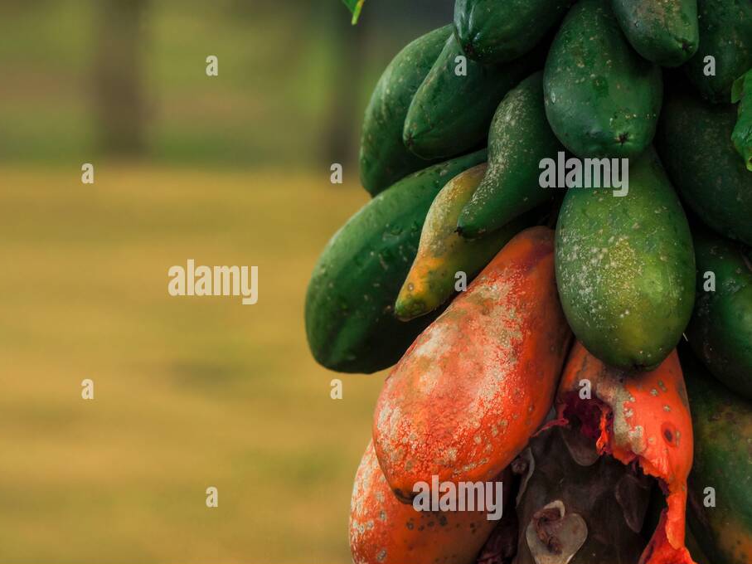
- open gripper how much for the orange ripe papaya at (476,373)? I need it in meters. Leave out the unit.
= 0.11
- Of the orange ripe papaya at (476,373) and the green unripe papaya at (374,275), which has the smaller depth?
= orange ripe papaya
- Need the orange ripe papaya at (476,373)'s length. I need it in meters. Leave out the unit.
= 0.22
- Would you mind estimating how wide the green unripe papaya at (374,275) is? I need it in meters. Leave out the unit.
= 0.11
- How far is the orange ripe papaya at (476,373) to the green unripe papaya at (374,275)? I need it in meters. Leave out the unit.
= 0.23
